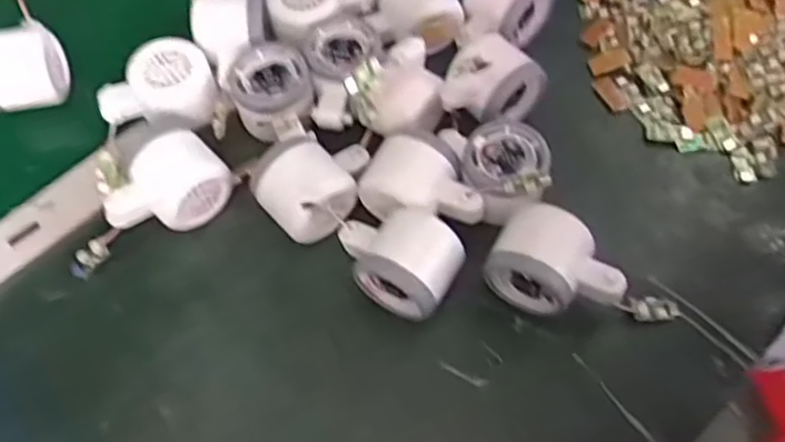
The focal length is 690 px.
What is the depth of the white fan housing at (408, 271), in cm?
46.5
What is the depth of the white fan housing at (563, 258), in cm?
45.8
